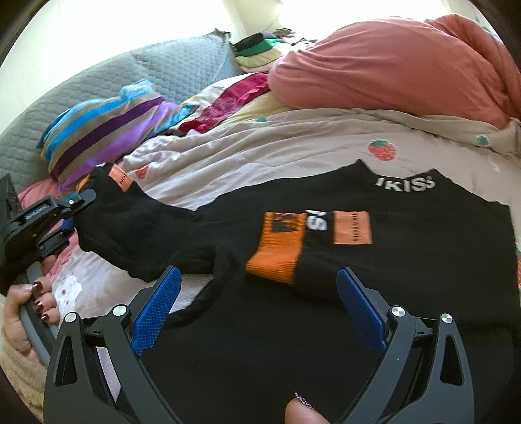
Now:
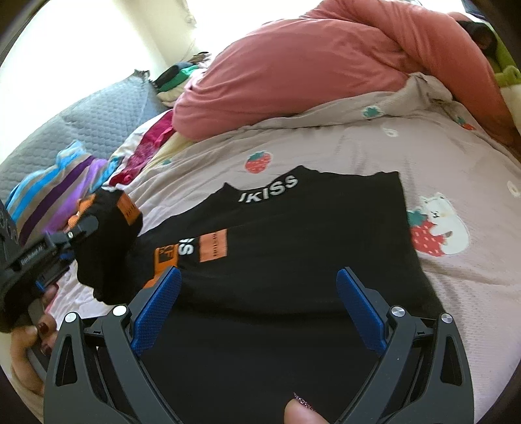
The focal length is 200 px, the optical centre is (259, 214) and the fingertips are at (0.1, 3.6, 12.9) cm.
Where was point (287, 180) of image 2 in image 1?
[427, 179]
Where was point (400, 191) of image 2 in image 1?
[510, 224]
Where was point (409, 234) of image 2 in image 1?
[516, 265]
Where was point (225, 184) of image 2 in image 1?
[358, 160]
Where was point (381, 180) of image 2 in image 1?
[498, 210]
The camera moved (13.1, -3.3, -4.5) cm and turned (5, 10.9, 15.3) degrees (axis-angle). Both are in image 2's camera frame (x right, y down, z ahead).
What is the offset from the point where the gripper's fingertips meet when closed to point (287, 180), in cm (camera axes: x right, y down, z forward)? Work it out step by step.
Same point in image 1: (427, 179)
Lens distortion: too large to triangulate
Depth ≈ 29.3 cm
Right of the camera ≈ 4.3 cm
Down from the camera ≈ -5.1 cm
From the fingertips = (right, down, depth) - fingertips = (4.3, -5.1, 29.3) - (0.1, 3.6, 12.9) = (4.2, -8.7, 16.4) cm
Between the fingers? no
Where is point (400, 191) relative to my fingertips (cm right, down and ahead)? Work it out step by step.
Same point in image 1: (510, 224)
Lens distortion: too large to triangulate
Depth ≈ 19.5 cm
Right of the camera ≈ 16.9 cm
Down from the camera ≈ -2.7 cm
From the fingertips = (right, down, depth) - fingertips = (16.9, -2.7, 19.5) - (0.1, 3.6, 12.9) = (16.8, -6.3, 6.6) cm
Between the fingers? no
